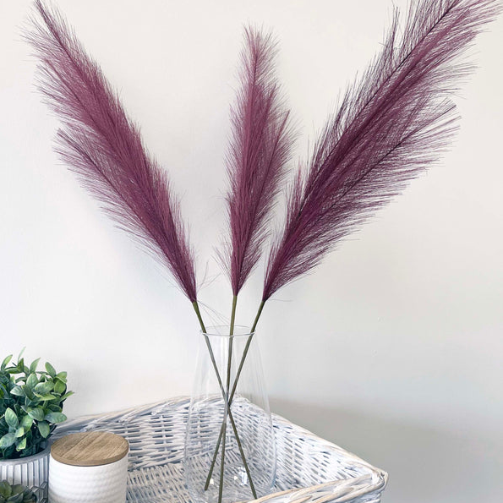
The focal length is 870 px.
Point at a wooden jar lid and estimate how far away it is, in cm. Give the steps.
Location: (90, 449)
Opposite edges: (51, 451), (128, 446)
Size in pixels = √((128 - 51)² + (451 - 446)²) = 77 px
Physical size ≈ 10.1 cm
Distance from the camera = focal length × physical size / size in pixels = 870 × 10.1 / 77 = 114.1 cm
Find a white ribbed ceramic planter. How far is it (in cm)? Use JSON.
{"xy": [17, 475], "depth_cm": 110.3}
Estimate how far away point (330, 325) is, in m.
1.469
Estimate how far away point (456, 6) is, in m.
1.188
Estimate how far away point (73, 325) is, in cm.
127.5
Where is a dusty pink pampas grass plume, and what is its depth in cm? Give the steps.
Location: (110, 147)
Opposite edges: (36, 2), (196, 299)
Size in pixels = √((196 - 36)² + (299 - 2)²) = 337 px
Physical size ≈ 47.3 cm
Distance from the camera = focal length × physical size / size in pixels = 870 × 47.3 / 337 = 122.1 cm
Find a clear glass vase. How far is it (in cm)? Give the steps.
Location: (228, 423)
Opposite edges: (228, 502), (235, 328)
Size in pixels = √((235 - 228)² + (502 - 328)²) = 174 px
Physical size ≈ 24.1 cm
Distance from the camera = focal length × physical size / size in pixels = 870 × 24.1 / 174 = 120.5 cm
